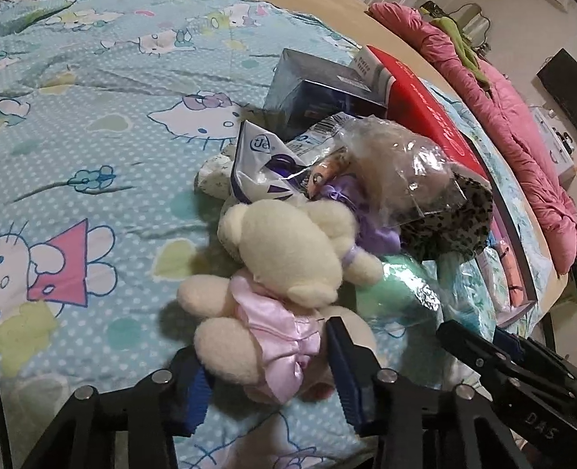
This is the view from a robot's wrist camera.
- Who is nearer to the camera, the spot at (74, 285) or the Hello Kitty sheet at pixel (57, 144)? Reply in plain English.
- Of the spot at (74, 285) and the Hello Kitty sheet at pixel (57, 144), the camera is closer to the spot at (74, 285).
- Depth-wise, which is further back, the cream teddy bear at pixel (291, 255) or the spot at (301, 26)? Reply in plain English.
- Between the cream teddy bear at pixel (291, 255) and the spot at (301, 26), the more distant from the lens is the spot at (301, 26).
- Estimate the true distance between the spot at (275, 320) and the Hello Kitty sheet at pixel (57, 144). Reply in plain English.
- Going straight from the spot at (275, 320) to the Hello Kitty sheet at pixel (57, 144) covers 17.9 cm.
